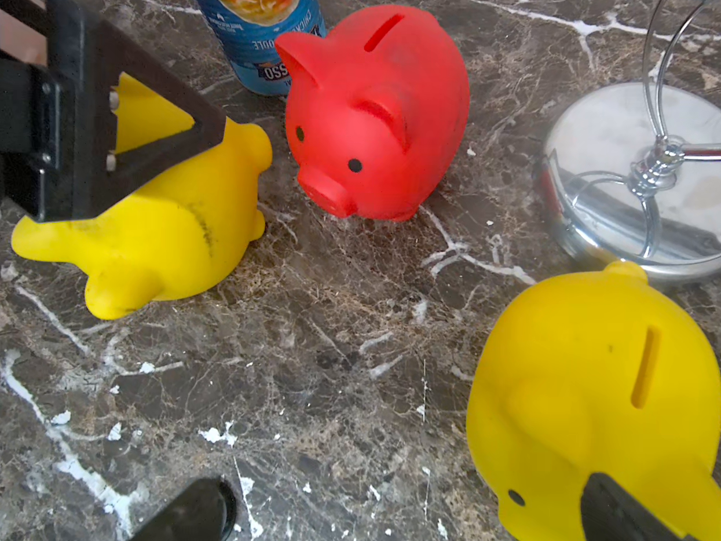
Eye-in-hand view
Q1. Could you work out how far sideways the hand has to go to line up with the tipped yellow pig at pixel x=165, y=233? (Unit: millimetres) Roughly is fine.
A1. 122 millimetres to the left to line up with the tipped yellow pig at pixel x=165, y=233.

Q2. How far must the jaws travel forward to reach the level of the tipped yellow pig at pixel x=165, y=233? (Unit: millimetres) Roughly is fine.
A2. Estimated 125 millimetres.

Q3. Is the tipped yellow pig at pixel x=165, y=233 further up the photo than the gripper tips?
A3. Yes.

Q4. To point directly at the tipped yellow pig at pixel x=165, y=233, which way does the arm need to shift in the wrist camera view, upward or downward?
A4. Go up.

